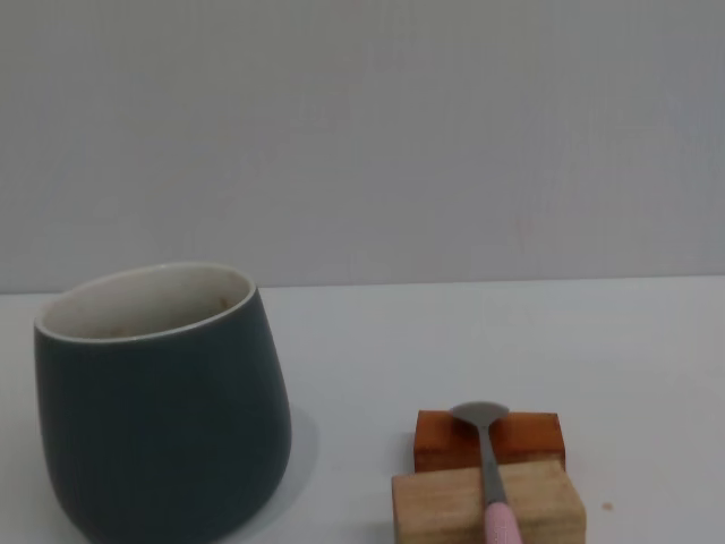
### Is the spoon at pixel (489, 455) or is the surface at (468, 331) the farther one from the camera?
surface at (468, 331)

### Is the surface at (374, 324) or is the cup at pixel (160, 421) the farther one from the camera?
surface at (374, 324)

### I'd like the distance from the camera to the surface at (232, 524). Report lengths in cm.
26.1

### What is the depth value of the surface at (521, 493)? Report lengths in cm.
22.9

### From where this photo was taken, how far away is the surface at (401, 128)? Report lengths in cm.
45.9

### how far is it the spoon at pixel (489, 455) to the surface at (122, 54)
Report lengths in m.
0.350

